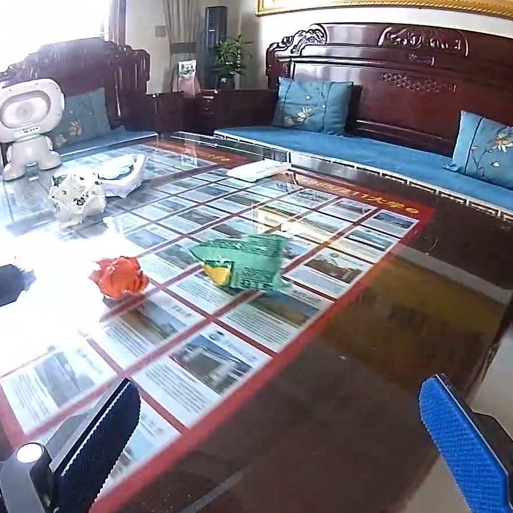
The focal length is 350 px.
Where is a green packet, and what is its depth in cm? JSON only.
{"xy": [252, 261], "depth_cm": 36.7}
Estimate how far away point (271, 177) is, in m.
0.755
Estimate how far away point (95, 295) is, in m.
0.362
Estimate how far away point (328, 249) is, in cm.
47.3
